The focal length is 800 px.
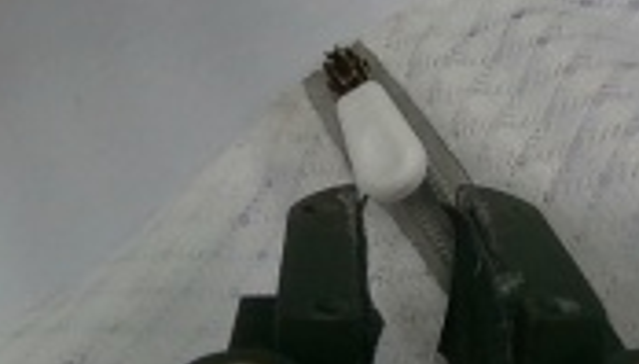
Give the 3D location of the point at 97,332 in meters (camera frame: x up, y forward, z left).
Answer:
(-0.024, 0.130, 0.036)

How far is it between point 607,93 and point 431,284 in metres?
0.044

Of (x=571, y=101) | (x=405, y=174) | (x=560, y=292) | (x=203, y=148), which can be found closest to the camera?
(x=560, y=292)

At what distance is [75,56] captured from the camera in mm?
160

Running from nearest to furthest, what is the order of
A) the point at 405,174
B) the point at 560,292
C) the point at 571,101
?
1. the point at 560,292
2. the point at 405,174
3. the point at 571,101

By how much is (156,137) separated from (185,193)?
14mm

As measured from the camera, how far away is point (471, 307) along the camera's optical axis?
83 mm

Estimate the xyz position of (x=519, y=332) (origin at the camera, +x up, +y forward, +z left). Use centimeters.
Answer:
(-1.4, 7.0, -1.8)

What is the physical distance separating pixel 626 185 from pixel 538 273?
41 millimetres

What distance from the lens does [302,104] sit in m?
0.137

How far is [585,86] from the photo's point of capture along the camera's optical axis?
0.119m

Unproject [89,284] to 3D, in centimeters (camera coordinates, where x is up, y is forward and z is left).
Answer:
(-1.7, 13.5, 3.8)

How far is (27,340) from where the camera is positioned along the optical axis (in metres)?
0.134

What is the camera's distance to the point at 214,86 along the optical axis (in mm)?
146

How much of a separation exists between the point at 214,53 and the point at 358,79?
0.045 m

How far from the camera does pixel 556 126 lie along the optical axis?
0.386 ft

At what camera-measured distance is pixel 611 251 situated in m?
0.107

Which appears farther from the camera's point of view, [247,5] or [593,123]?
[247,5]

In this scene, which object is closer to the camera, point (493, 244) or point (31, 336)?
point (493, 244)

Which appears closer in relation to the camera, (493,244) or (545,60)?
(493,244)

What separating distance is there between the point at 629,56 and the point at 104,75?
0.310 feet

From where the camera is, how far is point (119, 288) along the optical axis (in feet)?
0.434

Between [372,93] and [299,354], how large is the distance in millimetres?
44
